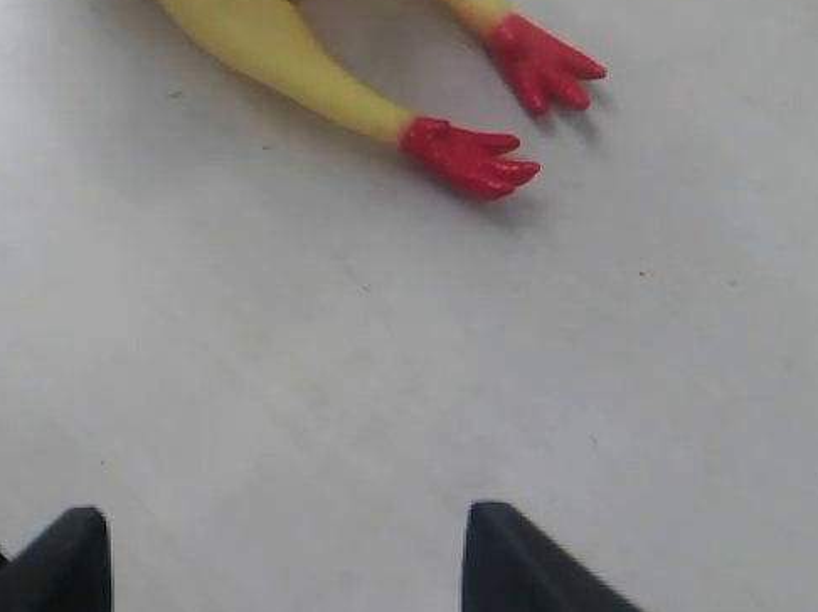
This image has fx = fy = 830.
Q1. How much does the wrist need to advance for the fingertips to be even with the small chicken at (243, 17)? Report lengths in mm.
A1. approx. 209 millimetres

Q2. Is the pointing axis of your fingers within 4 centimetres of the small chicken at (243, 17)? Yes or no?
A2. no

